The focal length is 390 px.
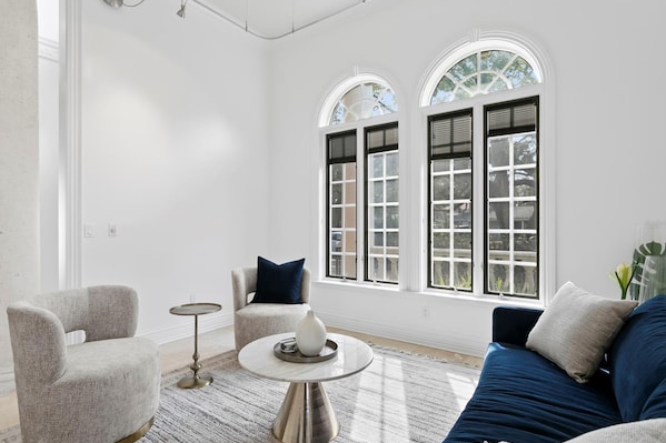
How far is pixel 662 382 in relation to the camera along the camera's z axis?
3.93ft

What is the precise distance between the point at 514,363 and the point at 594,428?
58 cm

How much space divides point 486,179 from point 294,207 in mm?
2313

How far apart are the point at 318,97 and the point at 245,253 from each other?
83.1 inches

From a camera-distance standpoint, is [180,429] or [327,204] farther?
[327,204]

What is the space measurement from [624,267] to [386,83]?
2.79 metres

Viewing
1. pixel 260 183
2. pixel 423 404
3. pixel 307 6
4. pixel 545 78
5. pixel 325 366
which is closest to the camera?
pixel 325 366

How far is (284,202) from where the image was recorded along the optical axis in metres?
5.07

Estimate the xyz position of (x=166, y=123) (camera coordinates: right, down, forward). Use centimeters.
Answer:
(-170, -100, 400)

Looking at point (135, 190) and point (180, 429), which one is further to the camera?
point (135, 190)

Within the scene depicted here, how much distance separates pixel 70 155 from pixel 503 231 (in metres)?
3.88

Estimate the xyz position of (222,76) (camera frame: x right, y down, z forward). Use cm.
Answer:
(-129, -170, 459)

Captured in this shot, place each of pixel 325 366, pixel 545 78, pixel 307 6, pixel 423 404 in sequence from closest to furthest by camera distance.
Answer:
pixel 325 366, pixel 423 404, pixel 545 78, pixel 307 6

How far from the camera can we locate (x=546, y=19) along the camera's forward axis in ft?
10.9

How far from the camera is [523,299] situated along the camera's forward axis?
354 centimetres

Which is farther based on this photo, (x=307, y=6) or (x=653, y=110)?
(x=307, y=6)

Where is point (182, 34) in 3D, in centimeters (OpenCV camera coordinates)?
(-158, -197, 414)

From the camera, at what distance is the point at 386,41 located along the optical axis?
4.22 metres

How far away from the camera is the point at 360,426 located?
2298 mm

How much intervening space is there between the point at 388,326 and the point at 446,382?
3.99 ft

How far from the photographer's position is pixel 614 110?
306cm

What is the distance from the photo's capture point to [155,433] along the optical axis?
219cm

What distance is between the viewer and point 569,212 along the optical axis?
3.25 metres
